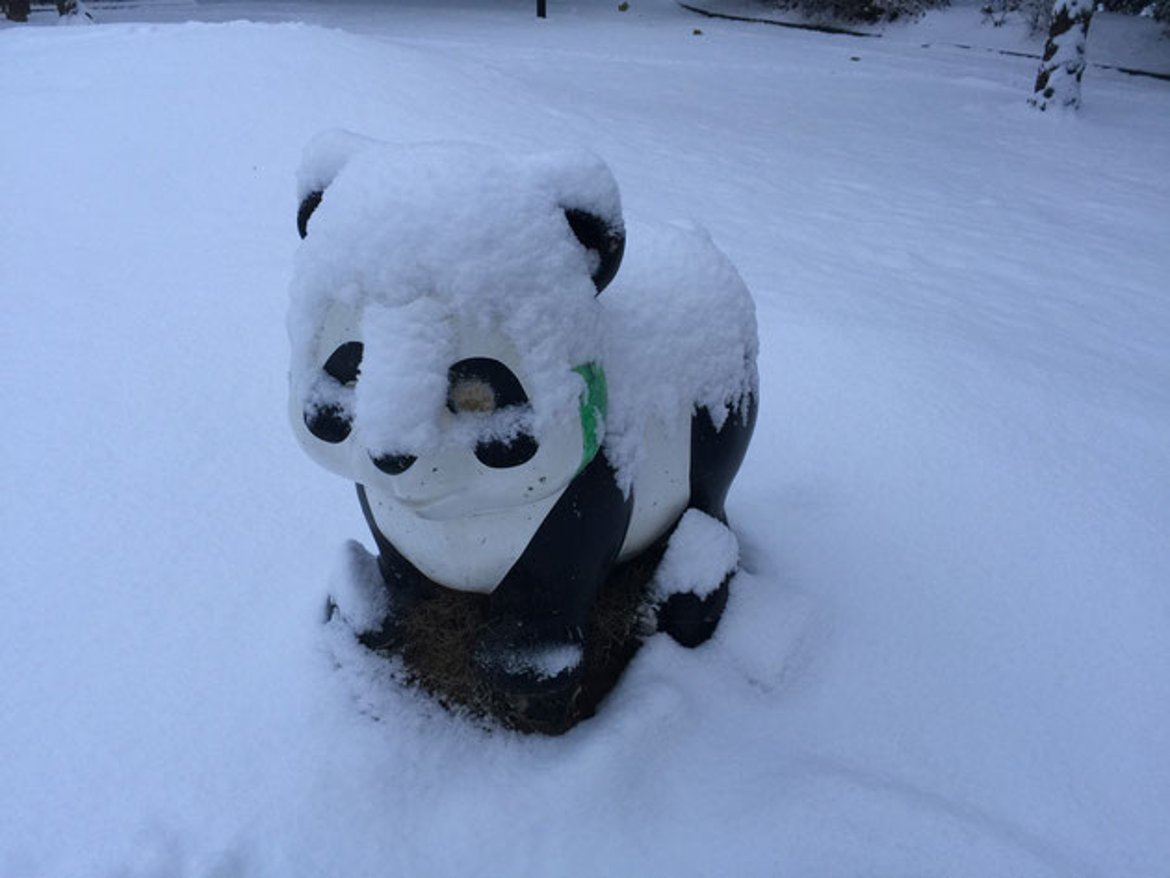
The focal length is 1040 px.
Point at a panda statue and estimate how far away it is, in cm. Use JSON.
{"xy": [517, 394], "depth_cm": 135.8}
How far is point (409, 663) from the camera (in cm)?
183.3
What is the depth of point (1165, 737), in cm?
185.6
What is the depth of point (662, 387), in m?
1.65
